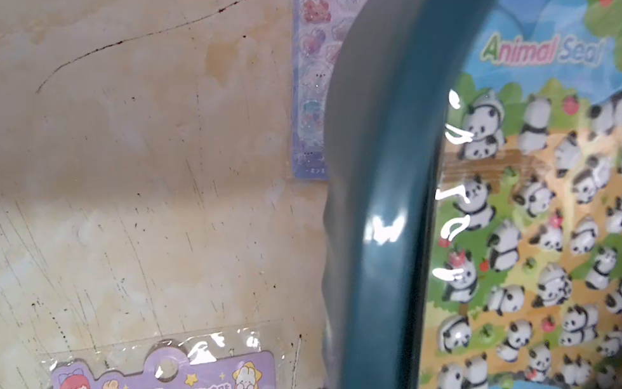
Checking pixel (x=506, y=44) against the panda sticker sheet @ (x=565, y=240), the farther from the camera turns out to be the panda sticker sheet @ (x=565, y=240).
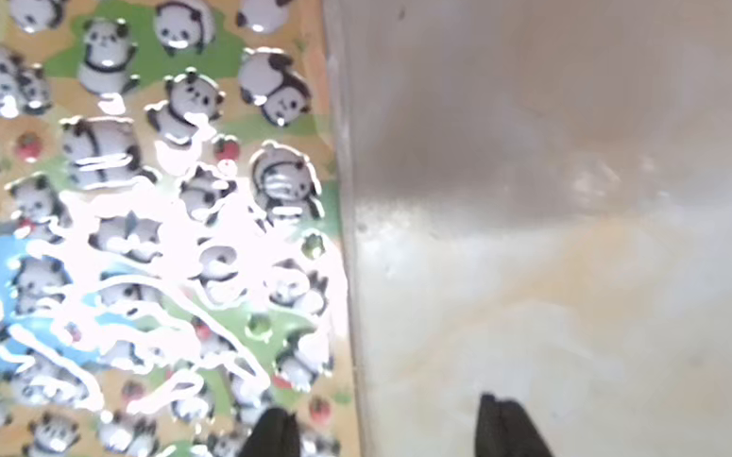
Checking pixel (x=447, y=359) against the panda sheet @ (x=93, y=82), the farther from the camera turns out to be pixel (x=447, y=359).
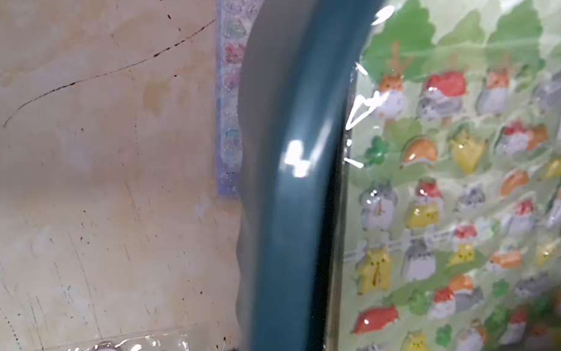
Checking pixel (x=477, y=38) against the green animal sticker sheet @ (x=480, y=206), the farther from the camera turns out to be the green animal sticker sheet @ (x=480, y=206).
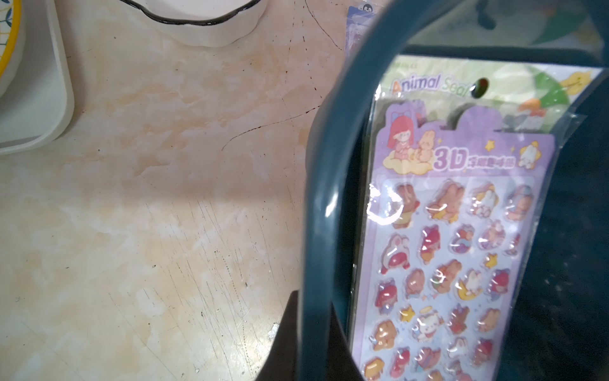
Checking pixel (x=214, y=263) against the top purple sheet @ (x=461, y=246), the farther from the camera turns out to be pixel (x=214, y=263).
